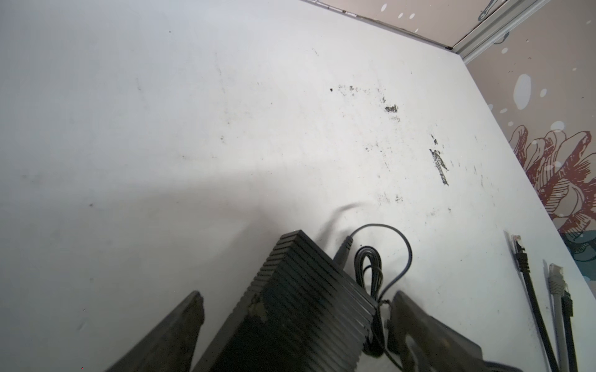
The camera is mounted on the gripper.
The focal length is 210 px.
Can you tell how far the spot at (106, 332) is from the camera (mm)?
92 mm.

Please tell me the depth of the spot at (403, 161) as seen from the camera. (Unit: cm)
23.6 cm.

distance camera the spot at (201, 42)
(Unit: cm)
16.7 cm.

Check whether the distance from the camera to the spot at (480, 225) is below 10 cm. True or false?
False.

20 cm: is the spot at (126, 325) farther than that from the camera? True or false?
False.

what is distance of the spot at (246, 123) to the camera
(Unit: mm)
160 mm.

